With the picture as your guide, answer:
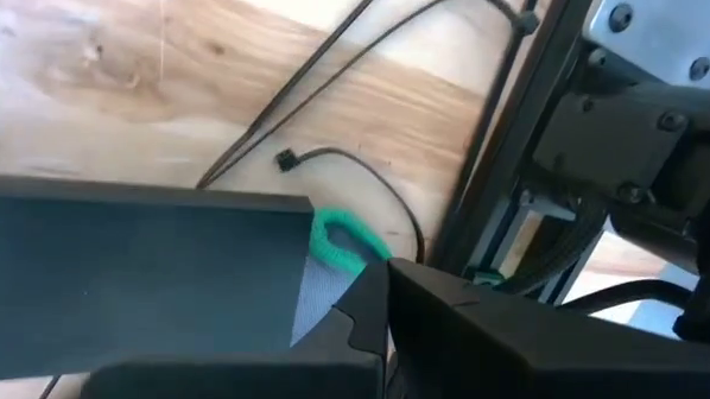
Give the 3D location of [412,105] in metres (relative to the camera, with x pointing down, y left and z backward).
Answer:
(-0.038, -0.023, -0.154)

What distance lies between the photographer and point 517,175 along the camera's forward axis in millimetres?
156

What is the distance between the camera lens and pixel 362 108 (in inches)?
5.82

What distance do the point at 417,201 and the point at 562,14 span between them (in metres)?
0.09

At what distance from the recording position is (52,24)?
0.347 feet

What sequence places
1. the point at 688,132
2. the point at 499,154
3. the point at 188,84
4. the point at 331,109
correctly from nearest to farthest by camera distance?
1. the point at 688,132
2. the point at 188,84
3. the point at 331,109
4. the point at 499,154

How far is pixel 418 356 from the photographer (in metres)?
0.07

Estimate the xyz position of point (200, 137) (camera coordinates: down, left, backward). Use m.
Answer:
(-0.021, 0.053, -0.131)

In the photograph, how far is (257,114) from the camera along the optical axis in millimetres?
135

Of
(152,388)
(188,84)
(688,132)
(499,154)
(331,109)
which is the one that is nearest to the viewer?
(152,388)

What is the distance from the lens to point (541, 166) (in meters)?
0.15

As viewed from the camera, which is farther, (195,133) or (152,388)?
(195,133)

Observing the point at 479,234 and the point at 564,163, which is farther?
the point at 479,234

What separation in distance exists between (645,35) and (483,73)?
5.9 cm

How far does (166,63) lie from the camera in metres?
0.12

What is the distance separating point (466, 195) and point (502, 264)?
0.05m

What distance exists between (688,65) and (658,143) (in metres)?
0.09

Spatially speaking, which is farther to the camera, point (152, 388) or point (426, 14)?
point (426, 14)

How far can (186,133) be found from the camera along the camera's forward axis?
129 millimetres

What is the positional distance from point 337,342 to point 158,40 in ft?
0.35

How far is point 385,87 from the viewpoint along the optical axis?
148 millimetres

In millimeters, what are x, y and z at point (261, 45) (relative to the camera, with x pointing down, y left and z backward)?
(-51, 31, -127)

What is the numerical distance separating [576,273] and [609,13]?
0.12 m
